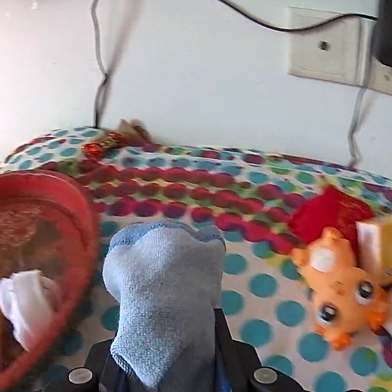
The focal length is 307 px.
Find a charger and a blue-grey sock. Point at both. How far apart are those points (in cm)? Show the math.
Charger: pixel (389, 32), depth ≈ 18.3 cm
Blue-grey sock: pixel (167, 290), depth ≈ 9.5 cm
Offset across the image ≈ 29.3 cm
Depth offset = 18.3 - 9.5 = 8.8 cm
Straight-line distance = √(offset across the image² + depth offset²) = √(29.3² + 8.8²) = 30.6 cm
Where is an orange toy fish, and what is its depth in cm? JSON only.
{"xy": [344, 295], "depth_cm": 18.1}
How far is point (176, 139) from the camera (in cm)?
43.5
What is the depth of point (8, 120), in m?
0.534
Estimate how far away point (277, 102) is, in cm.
33.9
